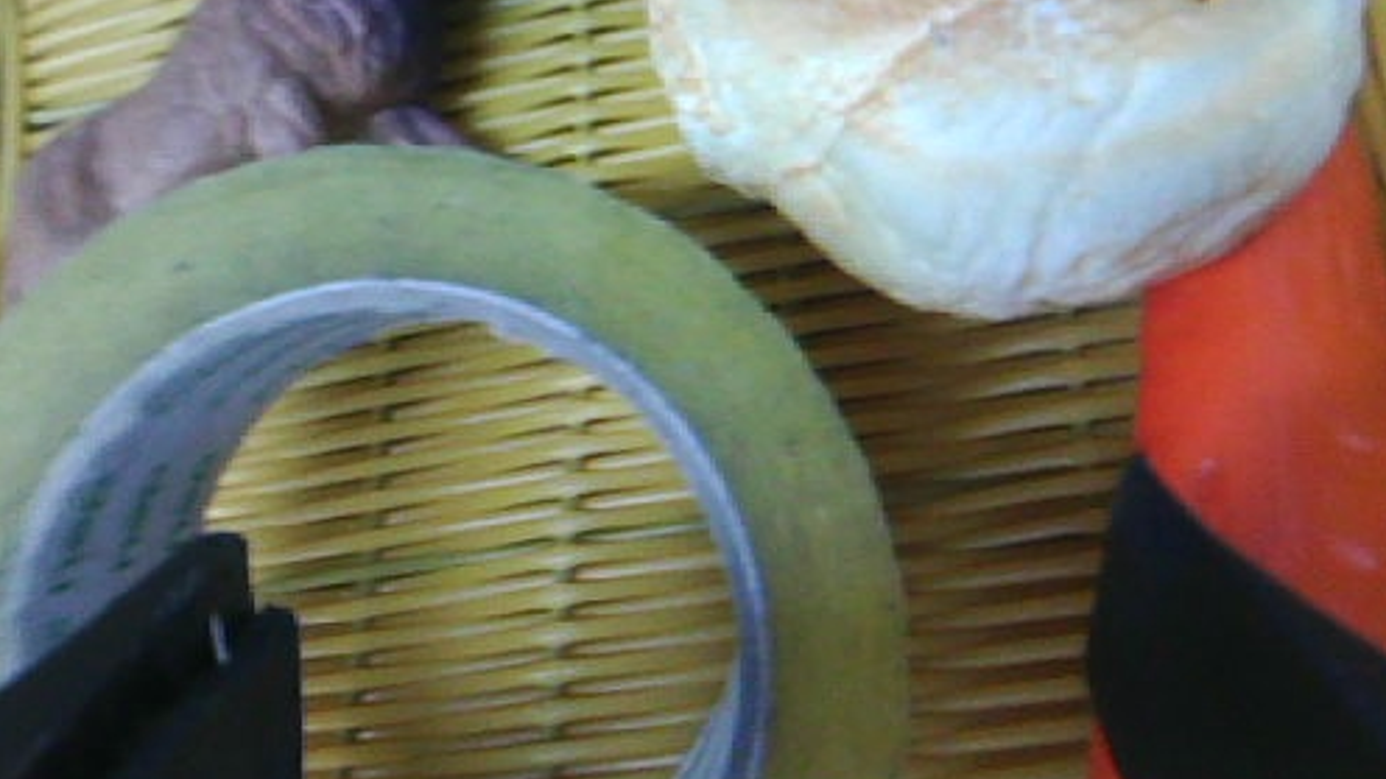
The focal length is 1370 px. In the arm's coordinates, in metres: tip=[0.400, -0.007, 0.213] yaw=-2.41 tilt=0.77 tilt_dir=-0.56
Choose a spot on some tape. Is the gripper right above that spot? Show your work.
Tape: at (373, 562)
Spot straight below the gripper: (766, 654)
Offset right in the image: about -0.073 m
Offset up in the image: about 0.021 m
Image right, in the arm's axes = (cos(yaw), sin(yaw)) = (cos(-2.41), sin(-2.41)) = (-0.744, -0.668)
Image up, in the arm's axes = (-sin(yaw), cos(yaw)) = (0.668, -0.744)
Move = offset right * image right + offset up * image up = -0.073 * (-0.744, -0.668) + 0.021 * (0.668, -0.744) = (0.068, 0.033) m
New position = tip + move = (0.400, -0.007) + (0.068, 0.033) = (0.468, 0.026) m
Length of the move = sqrt(0.068^2 + 0.033^2) = 0.076 m
Lined up (within 0.02 m)? 0.076 >= 0.02, so no
